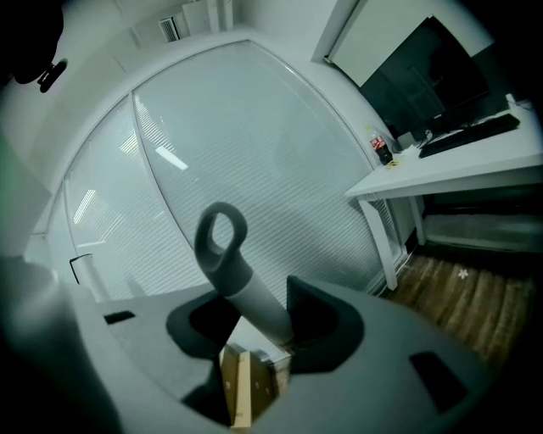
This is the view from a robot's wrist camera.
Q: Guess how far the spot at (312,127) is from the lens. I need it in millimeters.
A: 622 millimeters
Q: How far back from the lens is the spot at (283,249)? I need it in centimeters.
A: 61.1 centimeters
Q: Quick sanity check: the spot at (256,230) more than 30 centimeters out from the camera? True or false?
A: true
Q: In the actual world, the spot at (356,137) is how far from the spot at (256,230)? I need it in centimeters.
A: 83.7 centimeters
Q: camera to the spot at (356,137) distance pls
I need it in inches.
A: 25.1 inches
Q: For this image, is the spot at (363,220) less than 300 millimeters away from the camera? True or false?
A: false
